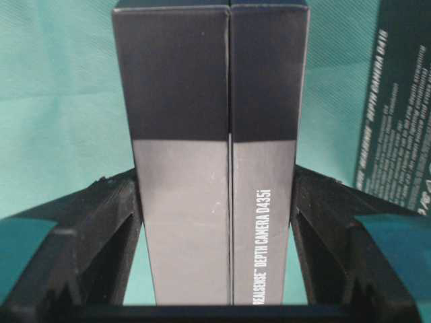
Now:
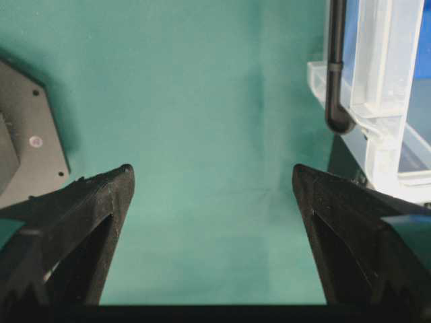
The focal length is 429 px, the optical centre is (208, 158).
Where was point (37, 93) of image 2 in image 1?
out of view
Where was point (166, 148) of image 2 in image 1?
out of view
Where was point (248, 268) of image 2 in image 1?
hidden
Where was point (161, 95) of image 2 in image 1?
out of view
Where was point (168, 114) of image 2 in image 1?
out of view
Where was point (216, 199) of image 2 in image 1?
out of view
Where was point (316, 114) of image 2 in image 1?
out of view
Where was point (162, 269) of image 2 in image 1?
out of view
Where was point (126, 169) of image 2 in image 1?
on the gripper
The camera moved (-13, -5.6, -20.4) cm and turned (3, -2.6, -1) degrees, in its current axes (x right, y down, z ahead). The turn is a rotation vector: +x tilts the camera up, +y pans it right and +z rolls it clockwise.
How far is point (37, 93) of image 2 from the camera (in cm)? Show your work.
Match in image 1: out of view, so can't triangulate
Depth ≈ 35.8 cm
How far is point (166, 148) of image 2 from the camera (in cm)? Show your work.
Match in image 1: out of view, so can't triangulate
Depth ≈ 40.8 cm
